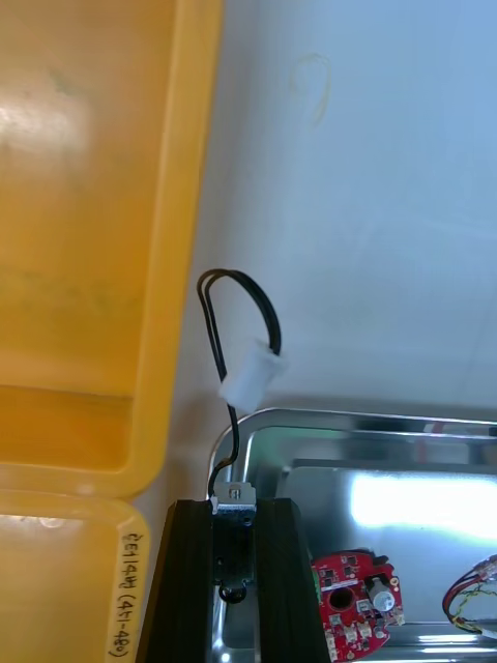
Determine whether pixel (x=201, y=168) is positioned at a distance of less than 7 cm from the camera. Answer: nope
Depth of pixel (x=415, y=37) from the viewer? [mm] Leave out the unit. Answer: 211
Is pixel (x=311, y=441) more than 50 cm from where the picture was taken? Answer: nope
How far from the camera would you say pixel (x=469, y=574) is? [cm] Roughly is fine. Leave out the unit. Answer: 32
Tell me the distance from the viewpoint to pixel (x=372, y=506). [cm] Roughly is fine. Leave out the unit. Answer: 29
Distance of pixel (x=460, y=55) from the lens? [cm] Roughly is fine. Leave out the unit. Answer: 21
